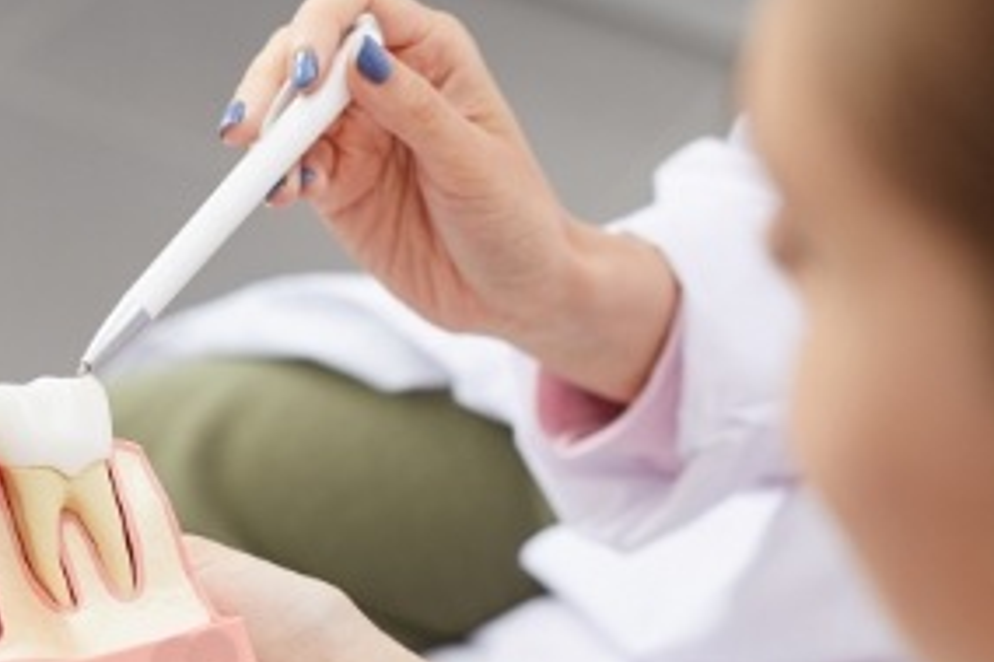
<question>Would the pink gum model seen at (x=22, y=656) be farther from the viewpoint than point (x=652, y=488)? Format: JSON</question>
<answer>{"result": false}</answer>
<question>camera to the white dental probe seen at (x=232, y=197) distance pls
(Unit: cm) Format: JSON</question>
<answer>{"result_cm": 87.6}</answer>
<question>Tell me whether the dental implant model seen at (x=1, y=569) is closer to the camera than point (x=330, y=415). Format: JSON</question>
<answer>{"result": true}</answer>
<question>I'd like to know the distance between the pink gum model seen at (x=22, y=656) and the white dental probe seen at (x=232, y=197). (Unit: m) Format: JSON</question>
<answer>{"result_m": 0.116}</answer>
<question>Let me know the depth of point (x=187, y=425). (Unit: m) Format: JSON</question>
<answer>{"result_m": 1.160}</answer>
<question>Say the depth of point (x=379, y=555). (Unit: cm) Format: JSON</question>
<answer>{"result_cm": 113.7}</answer>
